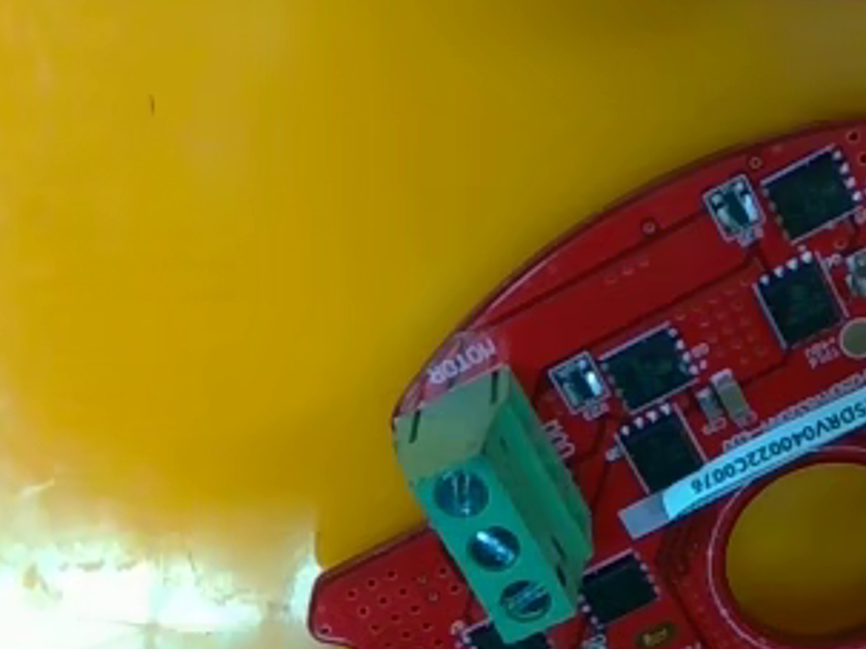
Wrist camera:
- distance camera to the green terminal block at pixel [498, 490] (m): 0.09
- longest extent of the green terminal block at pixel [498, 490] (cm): 2
